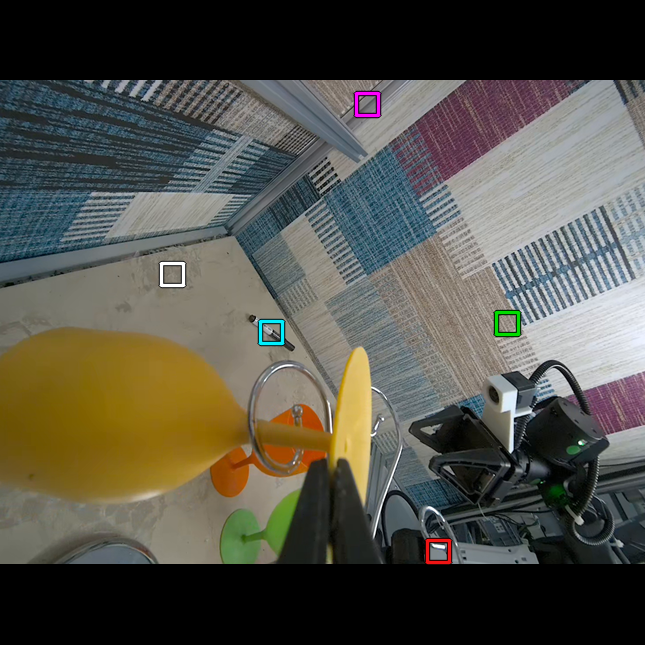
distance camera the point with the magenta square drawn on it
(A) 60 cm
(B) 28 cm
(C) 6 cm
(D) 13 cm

A

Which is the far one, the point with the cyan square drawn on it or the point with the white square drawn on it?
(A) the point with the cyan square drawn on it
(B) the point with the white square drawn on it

A

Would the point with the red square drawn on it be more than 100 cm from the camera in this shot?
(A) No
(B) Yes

A

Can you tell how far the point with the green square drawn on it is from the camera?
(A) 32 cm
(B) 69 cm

B

